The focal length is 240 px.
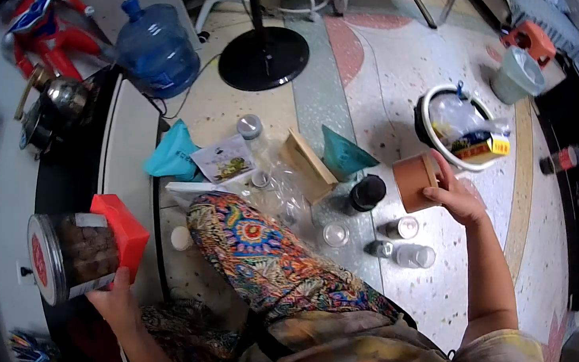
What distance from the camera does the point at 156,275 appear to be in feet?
2.043

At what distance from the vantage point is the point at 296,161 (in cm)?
72.2

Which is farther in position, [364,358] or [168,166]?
[168,166]

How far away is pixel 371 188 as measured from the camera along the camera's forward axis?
1.794ft

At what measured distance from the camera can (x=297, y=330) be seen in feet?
1.026

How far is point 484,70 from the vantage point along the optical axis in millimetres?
892

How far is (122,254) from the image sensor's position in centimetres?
20.6

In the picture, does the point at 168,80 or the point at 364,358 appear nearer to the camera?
the point at 364,358

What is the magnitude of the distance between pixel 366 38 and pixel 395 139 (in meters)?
0.541

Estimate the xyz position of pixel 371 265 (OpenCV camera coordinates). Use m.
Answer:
(0.264, 0.274, 0.728)

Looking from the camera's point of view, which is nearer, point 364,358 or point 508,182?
point 364,358

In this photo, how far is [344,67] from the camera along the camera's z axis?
921mm

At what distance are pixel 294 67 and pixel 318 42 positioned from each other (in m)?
0.196

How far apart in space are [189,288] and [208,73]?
0.861 m

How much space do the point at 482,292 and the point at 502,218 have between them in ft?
2.527

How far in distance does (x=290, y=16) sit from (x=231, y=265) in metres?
1.199

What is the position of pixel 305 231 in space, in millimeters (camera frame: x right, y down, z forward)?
(50, 155, 745)

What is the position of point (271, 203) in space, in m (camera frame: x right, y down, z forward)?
(-0.056, 0.071, 0.765)

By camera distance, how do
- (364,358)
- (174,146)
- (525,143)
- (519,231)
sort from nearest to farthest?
(364,358) → (174,146) → (519,231) → (525,143)

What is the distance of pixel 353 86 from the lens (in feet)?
2.956

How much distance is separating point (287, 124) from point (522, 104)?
52.22 inches

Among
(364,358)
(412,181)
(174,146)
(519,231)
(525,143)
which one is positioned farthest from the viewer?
(525,143)

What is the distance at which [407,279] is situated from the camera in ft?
2.300
